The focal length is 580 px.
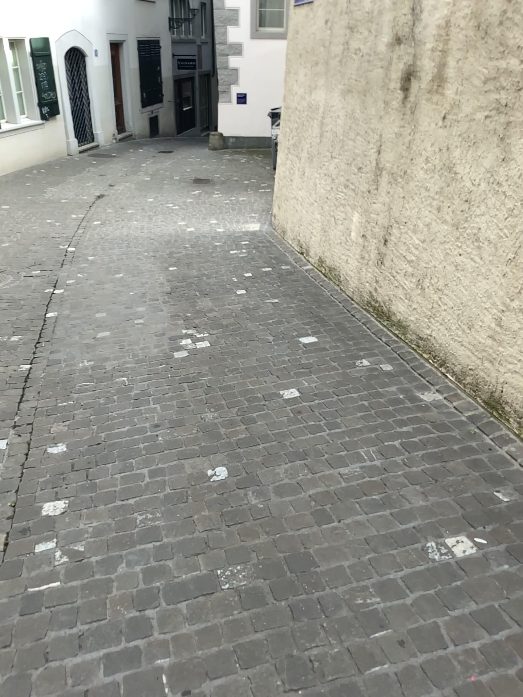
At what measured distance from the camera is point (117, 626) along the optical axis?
5.98 ft

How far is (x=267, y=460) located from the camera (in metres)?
2.68

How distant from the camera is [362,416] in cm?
302

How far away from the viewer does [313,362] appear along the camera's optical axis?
3691 mm

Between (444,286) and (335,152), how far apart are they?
214 centimetres

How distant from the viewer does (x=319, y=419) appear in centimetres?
302

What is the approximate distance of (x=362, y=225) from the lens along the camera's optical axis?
14.6ft

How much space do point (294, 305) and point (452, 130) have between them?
6.42ft

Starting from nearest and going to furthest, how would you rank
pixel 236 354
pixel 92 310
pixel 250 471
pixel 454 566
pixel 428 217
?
pixel 454 566 → pixel 250 471 → pixel 428 217 → pixel 236 354 → pixel 92 310

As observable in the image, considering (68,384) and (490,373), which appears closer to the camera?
(490,373)

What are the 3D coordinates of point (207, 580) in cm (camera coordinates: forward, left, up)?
(199, 18, -82)

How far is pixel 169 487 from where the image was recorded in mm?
2508

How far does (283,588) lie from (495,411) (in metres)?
1.55

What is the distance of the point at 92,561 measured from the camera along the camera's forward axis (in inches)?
82.8

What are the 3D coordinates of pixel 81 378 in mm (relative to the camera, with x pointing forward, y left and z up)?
(3658, 1131, -238)

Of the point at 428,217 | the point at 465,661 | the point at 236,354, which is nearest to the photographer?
the point at 465,661

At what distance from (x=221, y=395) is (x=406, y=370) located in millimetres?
1134

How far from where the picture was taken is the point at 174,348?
401 cm

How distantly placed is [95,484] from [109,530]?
1.13 ft

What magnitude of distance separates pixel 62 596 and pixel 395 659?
110 centimetres

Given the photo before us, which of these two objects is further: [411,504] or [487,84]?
[487,84]

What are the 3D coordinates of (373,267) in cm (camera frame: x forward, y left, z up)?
(430, -84, 55)

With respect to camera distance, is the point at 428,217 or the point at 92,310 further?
the point at 92,310
